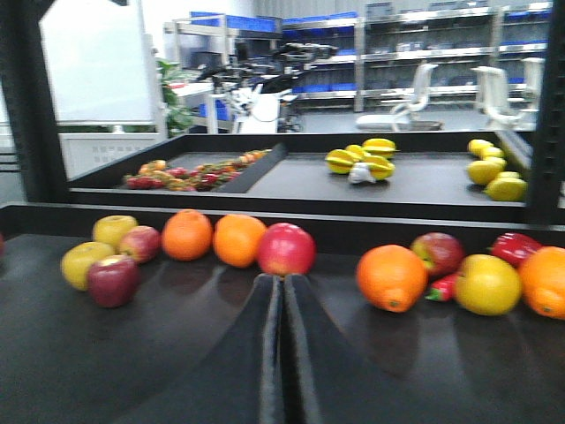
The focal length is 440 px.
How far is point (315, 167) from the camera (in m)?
1.40
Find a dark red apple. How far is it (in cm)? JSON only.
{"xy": [287, 247], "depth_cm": 69.0}
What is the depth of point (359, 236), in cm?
79.0
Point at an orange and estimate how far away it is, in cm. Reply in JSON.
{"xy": [391, 273], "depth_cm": 59.7}
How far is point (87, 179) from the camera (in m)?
1.23
